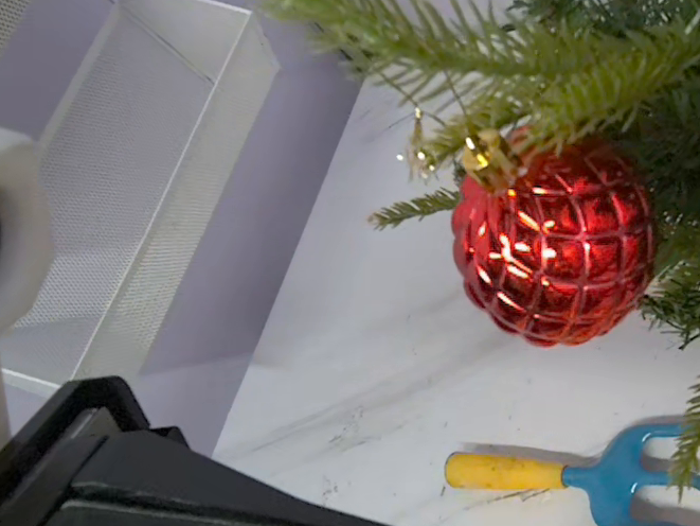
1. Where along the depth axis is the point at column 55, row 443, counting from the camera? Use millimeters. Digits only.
207
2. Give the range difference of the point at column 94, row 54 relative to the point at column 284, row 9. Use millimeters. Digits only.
585
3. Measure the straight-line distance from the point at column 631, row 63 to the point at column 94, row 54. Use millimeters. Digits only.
645
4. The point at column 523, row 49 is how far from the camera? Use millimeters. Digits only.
174
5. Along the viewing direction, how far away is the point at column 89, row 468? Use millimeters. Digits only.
182
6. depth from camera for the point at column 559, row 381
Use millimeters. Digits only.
524
